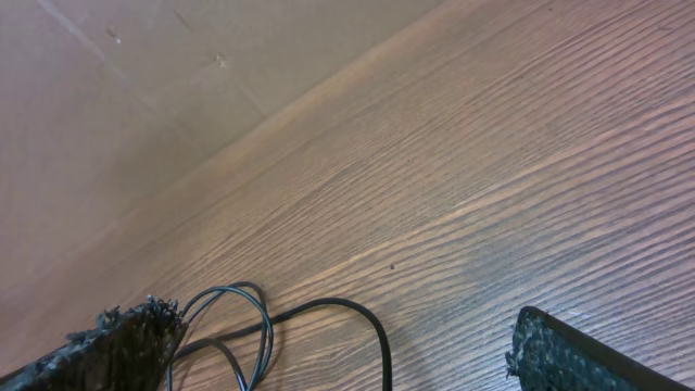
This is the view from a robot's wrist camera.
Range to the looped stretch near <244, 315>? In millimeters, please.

approximately 324mm

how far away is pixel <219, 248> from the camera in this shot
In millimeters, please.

approximately 420mm

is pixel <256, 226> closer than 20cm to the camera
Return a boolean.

false

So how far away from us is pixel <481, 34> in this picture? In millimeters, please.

approximately 412mm

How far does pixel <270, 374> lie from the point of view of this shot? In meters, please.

approximately 0.27m

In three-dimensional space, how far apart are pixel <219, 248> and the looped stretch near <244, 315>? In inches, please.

approximately 5in

